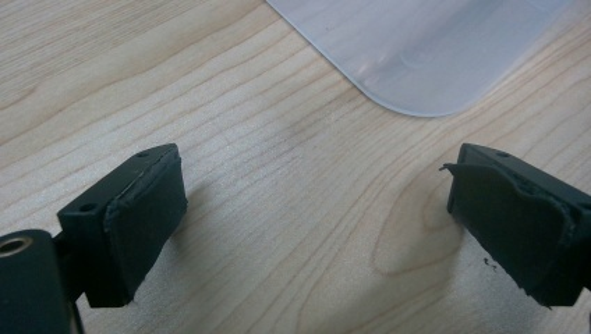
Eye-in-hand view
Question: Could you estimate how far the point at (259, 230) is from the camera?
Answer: Approx. 0.099 m

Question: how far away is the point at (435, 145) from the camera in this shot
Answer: Approx. 0.111 m

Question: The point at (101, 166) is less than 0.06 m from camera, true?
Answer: No

